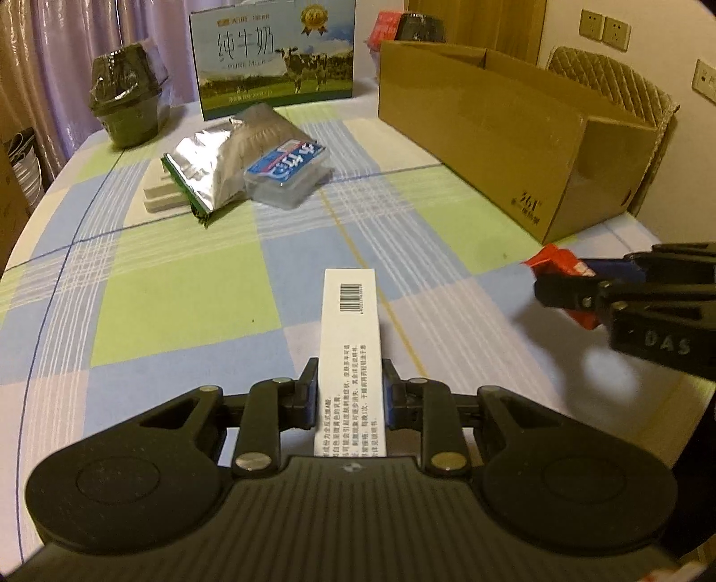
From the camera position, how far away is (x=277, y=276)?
0.800ft

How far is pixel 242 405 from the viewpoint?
3.77 inches

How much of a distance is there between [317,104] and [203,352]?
495 mm

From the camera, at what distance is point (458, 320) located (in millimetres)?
216

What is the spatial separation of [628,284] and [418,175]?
10.92 inches

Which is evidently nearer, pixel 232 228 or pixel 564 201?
pixel 564 201

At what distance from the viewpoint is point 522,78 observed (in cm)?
40.5

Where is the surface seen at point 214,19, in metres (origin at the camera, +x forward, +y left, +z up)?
(0.363, 0.213, 0.412)

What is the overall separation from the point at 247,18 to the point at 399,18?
10.50 inches

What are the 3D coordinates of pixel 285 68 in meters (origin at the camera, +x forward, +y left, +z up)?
(0.471, 0.112, 0.364)

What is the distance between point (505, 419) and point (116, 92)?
1.884 ft

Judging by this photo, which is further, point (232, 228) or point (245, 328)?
point (232, 228)

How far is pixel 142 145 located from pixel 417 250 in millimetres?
477

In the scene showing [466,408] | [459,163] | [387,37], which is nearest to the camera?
[466,408]

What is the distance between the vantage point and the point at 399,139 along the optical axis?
0.425 meters

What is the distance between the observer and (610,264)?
0.150 meters

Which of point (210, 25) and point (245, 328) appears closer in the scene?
point (245, 328)

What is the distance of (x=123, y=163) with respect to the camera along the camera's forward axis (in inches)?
15.58

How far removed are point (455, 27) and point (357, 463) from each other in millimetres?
944

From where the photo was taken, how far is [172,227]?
288 mm

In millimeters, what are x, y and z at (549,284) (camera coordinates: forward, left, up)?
(157, -106, 0)

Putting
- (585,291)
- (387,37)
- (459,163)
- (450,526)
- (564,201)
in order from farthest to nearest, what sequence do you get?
(387,37)
(459,163)
(564,201)
(585,291)
(450,526)

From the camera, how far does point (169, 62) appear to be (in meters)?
1.029
